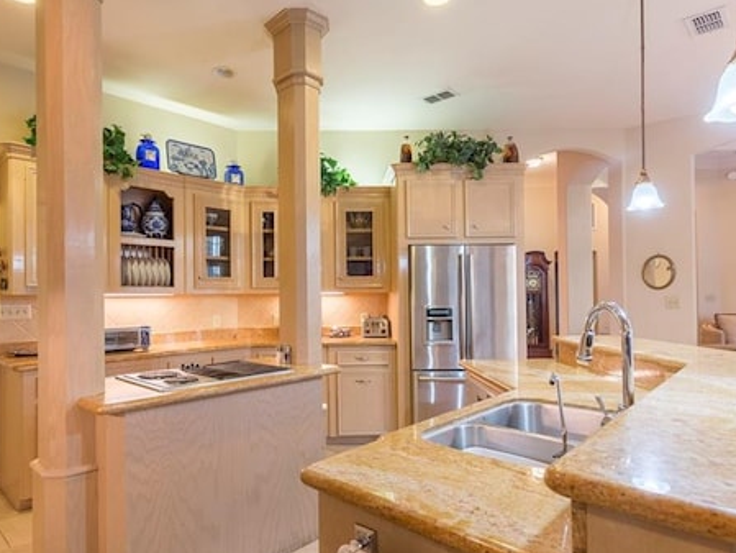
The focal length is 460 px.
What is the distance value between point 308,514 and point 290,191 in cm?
184

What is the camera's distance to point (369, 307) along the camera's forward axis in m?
4.83

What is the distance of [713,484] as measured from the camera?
26.9 inches

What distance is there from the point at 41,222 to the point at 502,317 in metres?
3.50

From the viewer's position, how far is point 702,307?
7363 mm

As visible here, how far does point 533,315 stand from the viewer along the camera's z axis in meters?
7.89

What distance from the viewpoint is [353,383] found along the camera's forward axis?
4.16m

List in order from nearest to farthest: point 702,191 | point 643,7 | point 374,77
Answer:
1. point 643,7
2. point 374,77
3. point 702,191

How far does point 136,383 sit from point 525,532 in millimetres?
1826

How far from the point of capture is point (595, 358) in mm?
2544

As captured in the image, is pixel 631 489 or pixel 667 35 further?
pixel 667 35

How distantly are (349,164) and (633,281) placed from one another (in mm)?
3242

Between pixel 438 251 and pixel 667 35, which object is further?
pixel 438 251

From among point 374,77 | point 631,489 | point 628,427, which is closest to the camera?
point 631,489

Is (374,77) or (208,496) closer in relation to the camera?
(208,496)

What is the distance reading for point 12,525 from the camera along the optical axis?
8.50 feet

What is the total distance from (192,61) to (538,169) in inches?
221

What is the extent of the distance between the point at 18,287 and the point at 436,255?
10.7ft

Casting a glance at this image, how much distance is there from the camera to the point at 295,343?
107 inches

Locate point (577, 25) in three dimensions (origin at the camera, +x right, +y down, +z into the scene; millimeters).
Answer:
(1351, -1622, 3131)

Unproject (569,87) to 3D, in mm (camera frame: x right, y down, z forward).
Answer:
(1695, -1589, 4062)

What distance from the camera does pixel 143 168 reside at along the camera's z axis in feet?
12.1

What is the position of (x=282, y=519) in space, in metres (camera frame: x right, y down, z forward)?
(-0.45, 1.26, 2.31)
